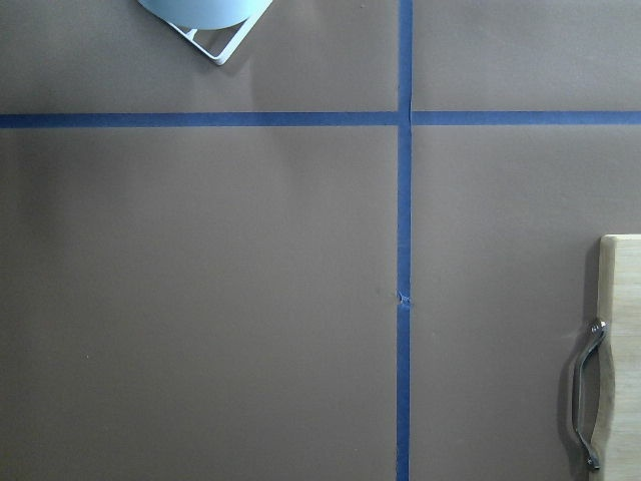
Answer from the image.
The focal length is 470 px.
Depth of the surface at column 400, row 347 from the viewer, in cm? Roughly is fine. 35 centimeters
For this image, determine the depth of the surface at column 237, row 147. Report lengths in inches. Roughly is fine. 13 inches
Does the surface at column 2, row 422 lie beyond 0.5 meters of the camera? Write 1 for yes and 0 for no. 0
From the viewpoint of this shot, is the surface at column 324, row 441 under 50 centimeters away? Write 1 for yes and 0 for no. 1
